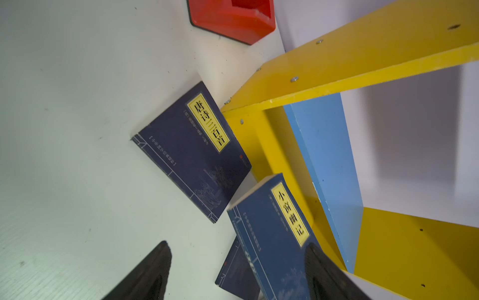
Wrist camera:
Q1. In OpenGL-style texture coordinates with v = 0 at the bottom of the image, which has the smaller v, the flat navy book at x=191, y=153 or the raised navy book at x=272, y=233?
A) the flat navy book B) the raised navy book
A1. B

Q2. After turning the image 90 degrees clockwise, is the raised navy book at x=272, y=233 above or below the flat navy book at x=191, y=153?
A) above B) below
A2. B

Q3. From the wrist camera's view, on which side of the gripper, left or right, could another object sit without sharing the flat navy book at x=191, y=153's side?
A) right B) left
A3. A

